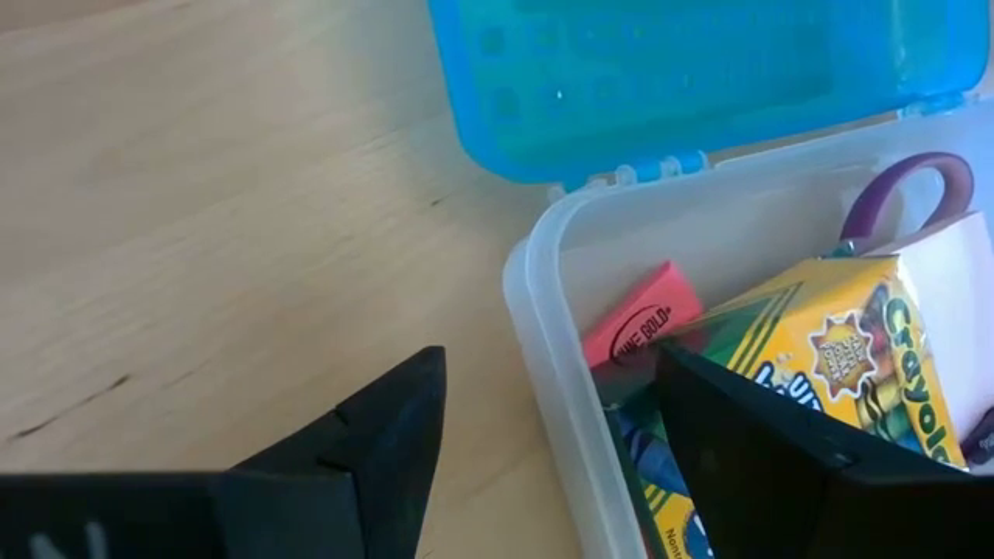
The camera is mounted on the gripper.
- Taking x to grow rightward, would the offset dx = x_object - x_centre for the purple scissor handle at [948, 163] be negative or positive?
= positive
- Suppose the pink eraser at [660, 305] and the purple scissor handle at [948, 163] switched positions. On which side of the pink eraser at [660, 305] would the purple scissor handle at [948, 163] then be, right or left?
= left
